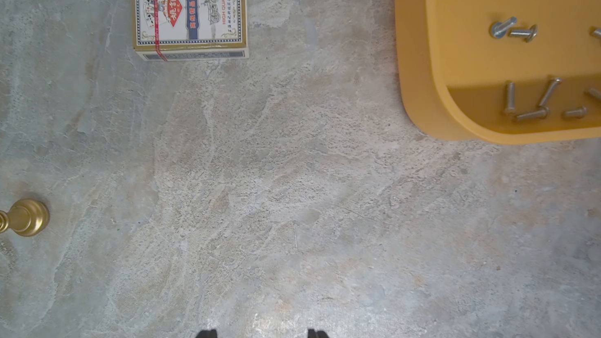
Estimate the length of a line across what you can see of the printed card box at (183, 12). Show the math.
True size ≈ 8.5 cm
Edge pixels: (133, 15), (245, 10)
Size in the image = √((245 - 133)² + (15 - 10)²) = 112 px
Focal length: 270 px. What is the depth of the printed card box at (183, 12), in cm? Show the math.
Distance from the camera = focal length × true size / size in the image = 270 × 8.5 / 112 = 20.5 cm
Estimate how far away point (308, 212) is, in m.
0.227
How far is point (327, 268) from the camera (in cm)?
22.8
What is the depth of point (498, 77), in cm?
21.9
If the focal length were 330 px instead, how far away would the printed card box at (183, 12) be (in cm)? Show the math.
Distance from the camera = focal length × true size / size in the image = 330 × 8.5 / 112 = 25.0 cm
